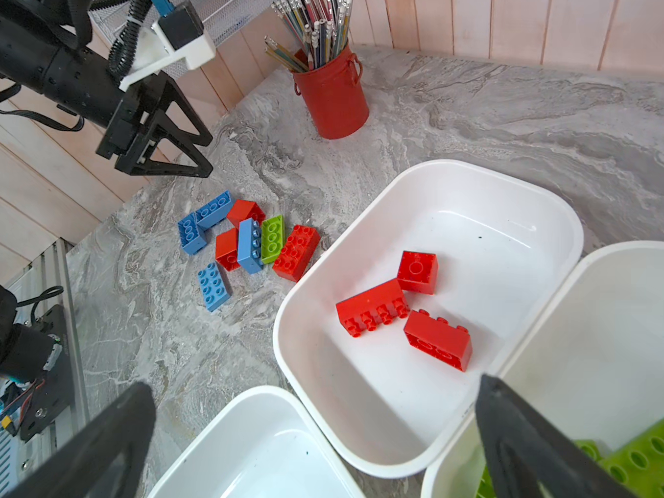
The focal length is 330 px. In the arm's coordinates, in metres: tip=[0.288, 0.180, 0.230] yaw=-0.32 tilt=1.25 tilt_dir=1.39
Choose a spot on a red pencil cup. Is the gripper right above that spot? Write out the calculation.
Red pencil cup: pixel (333, 96)
Going straight down, the gripper lands at: (404, 470)
Gap right in the picture ≈ -0.018 m
Gap up in the picture ≈ 0.417 m
Picture right, in the arm's axes = (cos(yaw), sin(yaw)) = (cos(-0.32), sin(-0.32)) = (0.949, -0.315)
Picture up, in the arm's axes = (-sin(yaw), cos(yaw)) = (0.315, 0.949)
Move = gap right × picture right + gap up × picture up = -0.018 × (0.949, -0.315) + 0.417 × (0.315, 0.949) = (0.114, 0.401) m
New position = tip + move = (0.288, 0.180) + (0.114, 0.401) = (0.402, 0.581) m
Distance to move = √(0.114² + 0.401²) = 0.417 m
Lined up (within 0.02 m)? 0.417 ≥ 0.02, so no
